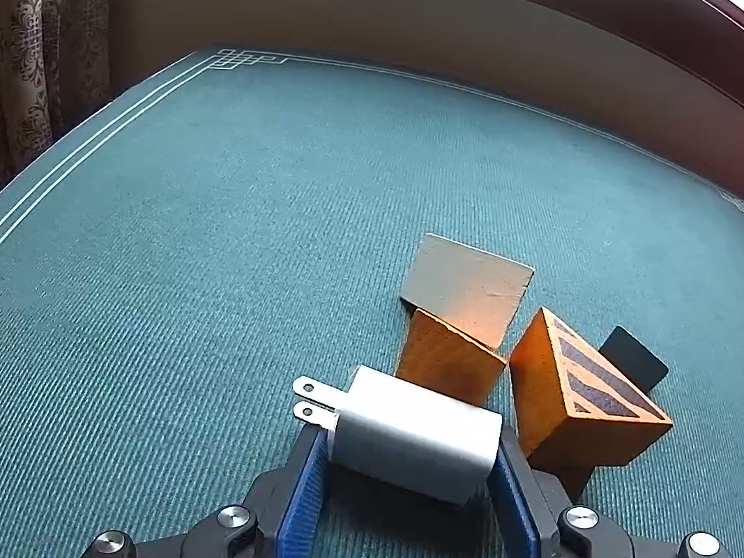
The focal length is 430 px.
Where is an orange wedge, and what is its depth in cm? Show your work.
Location: (450, 356)
Edges: (404, 342), (497, 377)
Span in the image = sqrt((497 - 404)^2 + (377 - 342)^2) = 99 px
Physical span: about 3.0 cm
Depth = focal length * physical span / span in the image = 430 * 3.0 / 99 = 13.0 cm
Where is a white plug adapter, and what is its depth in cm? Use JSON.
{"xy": [415, 440], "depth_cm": 10.6}
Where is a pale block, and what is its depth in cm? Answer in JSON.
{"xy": [471, 290], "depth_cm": 14.8}
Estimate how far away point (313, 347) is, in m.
0.154
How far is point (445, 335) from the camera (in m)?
0.118
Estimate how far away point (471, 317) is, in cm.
14.4
